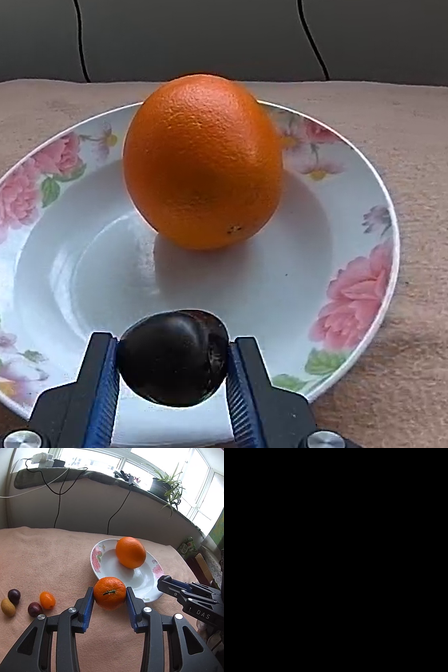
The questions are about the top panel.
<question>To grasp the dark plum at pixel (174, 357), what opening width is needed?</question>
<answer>Maybe 2.6 cm.</answer>
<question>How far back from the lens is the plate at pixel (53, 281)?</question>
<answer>Around 21.0 cm.</answer>
